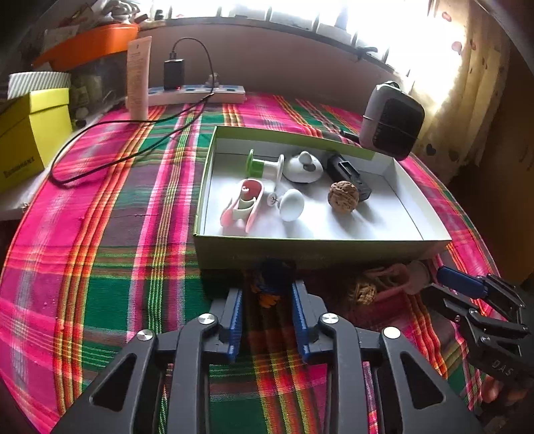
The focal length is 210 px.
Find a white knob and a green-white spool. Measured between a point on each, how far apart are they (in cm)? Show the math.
White knob: at (292, 204), depth ≈ 15.5 cm
Green-white spool: at (265, 165), depth ≈ 17.2 cm
Difference in the image plane ≈ 4.1 cm
Depth difference = 17.2 - 15.5 = 1.7 cm
Total distance = √(difference in the image plane² + depth difference²) = √(4.1² + 1.7²) = 4.4 cm
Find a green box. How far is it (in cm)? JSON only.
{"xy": [320, 250], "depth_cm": 12.3}
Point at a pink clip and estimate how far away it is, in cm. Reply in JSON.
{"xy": [242, 204], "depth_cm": 15.4}
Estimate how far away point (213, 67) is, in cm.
42.4
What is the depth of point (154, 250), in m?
0.13
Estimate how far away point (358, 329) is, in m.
0.07
